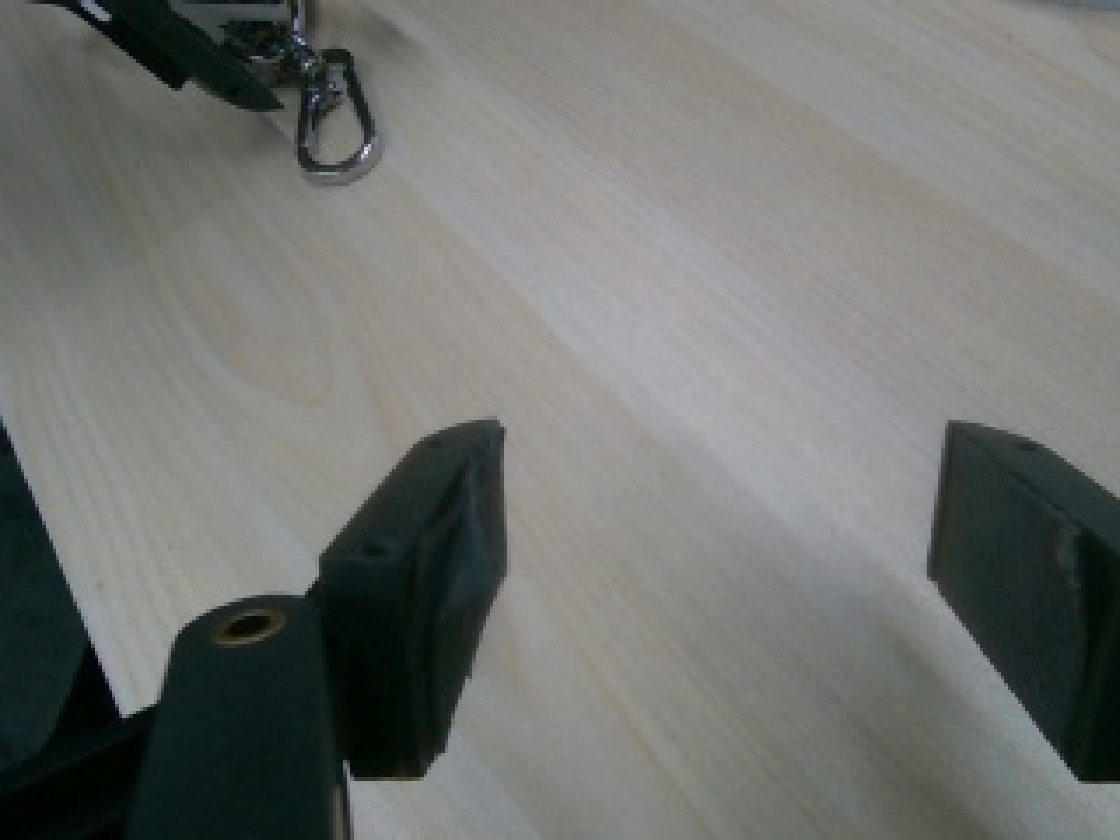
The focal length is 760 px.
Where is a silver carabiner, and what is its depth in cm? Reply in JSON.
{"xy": [327, 85], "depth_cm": 20.5}
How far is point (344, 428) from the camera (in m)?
0.161
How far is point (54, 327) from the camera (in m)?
0.188
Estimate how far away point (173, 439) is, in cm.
16.7
